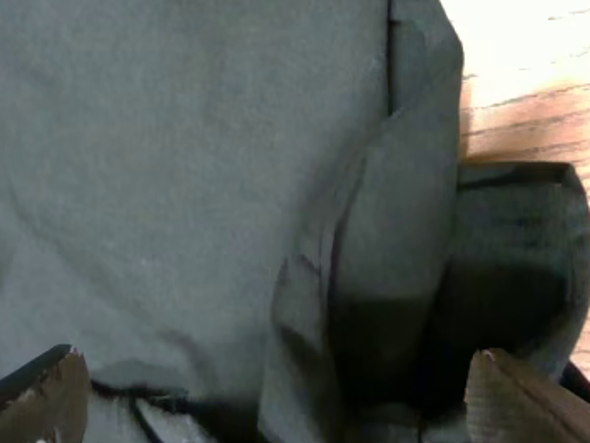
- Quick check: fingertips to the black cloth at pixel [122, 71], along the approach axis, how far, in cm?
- About 14.0cm
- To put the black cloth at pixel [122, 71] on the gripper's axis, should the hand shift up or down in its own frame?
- Up
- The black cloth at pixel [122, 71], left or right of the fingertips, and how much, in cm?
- 6.1cm to the left
